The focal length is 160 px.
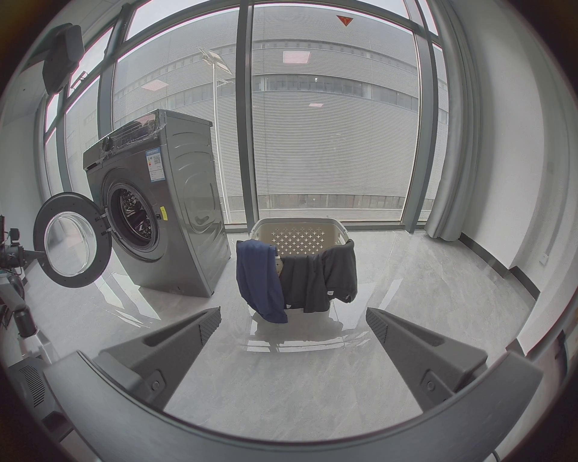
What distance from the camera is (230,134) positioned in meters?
1.006

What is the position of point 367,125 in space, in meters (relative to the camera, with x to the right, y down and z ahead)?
(0.611, -0.833, 1.015)

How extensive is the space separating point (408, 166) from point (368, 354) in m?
1.503

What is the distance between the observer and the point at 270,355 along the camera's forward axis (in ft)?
1.606

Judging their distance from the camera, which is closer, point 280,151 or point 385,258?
point 385,258

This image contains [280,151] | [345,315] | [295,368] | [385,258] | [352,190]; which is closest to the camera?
[295,368]

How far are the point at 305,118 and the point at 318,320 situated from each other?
1.277 m

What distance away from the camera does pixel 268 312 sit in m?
0.566

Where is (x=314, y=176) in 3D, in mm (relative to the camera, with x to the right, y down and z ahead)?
(197, -439, 1212)

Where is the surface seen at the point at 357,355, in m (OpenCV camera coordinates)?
(0.258, 0.477, 0.468)

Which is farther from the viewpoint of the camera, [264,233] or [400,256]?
[400,256]

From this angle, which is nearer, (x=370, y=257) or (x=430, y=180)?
(x=370, y=257)

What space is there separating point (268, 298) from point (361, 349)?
424mm

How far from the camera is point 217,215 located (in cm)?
82.2

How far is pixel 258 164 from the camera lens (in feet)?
3.789

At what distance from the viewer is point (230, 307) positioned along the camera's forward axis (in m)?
0.682

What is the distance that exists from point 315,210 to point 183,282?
1106 millimetres

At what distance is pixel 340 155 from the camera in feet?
3.732

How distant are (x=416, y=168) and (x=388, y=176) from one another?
30.1 cm

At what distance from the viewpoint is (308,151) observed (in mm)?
1120

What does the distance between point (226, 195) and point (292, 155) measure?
2.066 ft

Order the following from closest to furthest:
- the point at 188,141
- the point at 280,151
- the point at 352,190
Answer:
the point at 188,141 → the point at 280,151 → the point at 352,190

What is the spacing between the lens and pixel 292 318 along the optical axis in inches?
25.17
